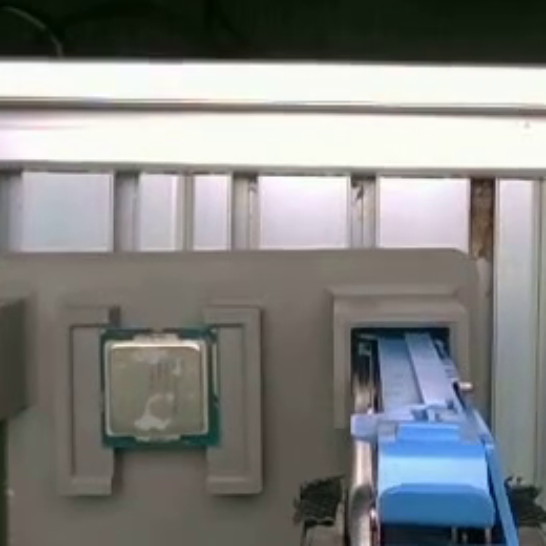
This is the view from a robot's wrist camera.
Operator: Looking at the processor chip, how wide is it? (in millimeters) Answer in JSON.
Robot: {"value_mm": 34}
